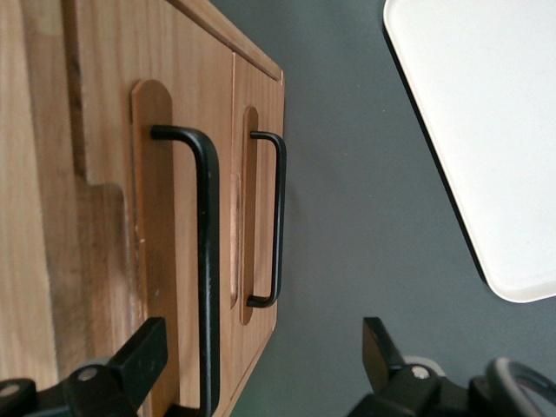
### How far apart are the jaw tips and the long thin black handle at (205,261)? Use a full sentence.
The long thin black handle at (205,261) sits 40 mm from the gripper's fingertips.

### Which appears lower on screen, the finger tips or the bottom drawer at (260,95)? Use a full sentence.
In the frame, the finger tips appear lower than the bottom drawer at (260,95).

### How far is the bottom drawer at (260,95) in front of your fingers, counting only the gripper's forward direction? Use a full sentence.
Measured along the approach axis, the fingertips are short of the bottom drawer at (260,95) by 188 mm.

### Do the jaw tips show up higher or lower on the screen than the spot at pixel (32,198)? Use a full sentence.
The jaw tips are lower in the camera image.

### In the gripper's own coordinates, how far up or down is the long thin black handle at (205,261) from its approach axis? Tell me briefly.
Shift 27 mm up.

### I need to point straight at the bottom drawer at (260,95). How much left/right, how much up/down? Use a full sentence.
In the wrist camera view, aligning the jaws with the bottom drawer at (260,95) takes a move of 12 mm left and 140 mm up.

